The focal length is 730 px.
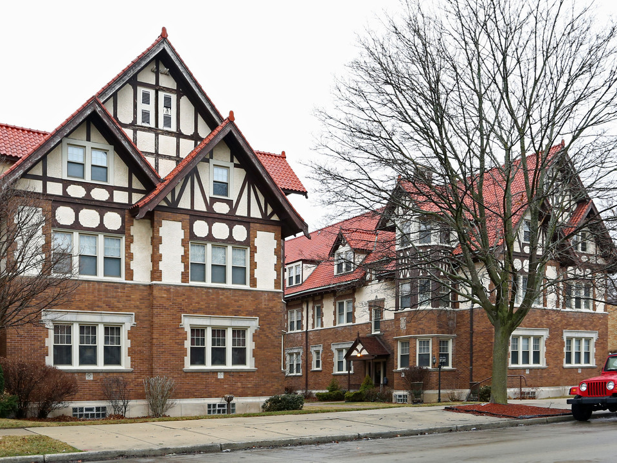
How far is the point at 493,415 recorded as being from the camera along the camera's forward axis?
21.7 m

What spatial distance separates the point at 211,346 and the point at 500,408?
10227 mm

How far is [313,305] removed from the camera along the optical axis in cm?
4603

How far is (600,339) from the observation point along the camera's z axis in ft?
138

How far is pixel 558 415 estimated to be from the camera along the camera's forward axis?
2154 cm

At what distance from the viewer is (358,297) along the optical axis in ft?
138

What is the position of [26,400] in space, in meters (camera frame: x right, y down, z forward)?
(-8.44, 5.05, 21.67)

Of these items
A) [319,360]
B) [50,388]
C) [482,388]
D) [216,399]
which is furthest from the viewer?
[319,360]

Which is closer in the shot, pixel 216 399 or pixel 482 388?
pixel 216 399

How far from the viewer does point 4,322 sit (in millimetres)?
18637

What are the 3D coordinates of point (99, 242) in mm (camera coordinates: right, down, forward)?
(-7096, 383, 24690)

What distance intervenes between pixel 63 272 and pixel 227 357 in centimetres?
767

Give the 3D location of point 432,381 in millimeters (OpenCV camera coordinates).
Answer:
(6241, 7538, 36903)

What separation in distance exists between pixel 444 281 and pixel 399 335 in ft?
41.0

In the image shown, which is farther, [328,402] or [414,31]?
[328,402]

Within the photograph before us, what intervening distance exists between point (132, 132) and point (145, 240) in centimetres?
397

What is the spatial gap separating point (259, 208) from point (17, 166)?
9.10 m

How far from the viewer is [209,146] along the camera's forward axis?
2580 cm

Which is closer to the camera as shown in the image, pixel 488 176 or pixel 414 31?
pixel 414 31

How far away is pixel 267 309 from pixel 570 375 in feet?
68.0

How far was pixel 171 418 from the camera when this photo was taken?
20.9m

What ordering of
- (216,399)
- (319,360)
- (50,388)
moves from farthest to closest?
(319,360)
(216,399)
(50,388)

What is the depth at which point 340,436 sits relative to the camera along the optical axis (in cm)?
1684
